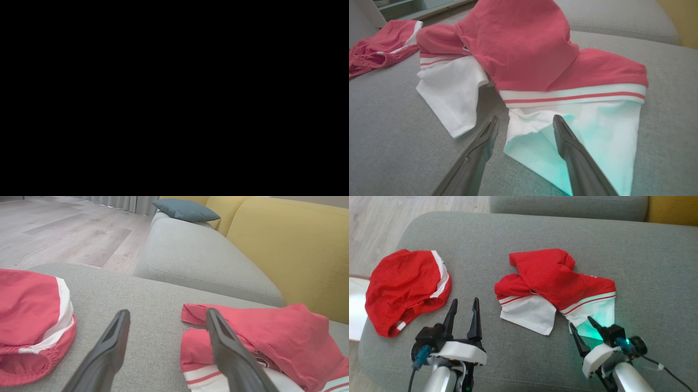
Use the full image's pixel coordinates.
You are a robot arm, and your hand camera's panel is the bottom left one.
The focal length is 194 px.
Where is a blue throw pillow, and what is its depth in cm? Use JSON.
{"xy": [185, 210], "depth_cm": 160.7}
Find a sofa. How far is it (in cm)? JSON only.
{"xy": [198, 261], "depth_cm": 71.6}
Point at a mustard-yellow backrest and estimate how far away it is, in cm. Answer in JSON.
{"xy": [313, 254], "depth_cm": 67.5}
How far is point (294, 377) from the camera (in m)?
0.207
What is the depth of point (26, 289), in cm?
25.7
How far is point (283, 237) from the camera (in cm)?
86.7
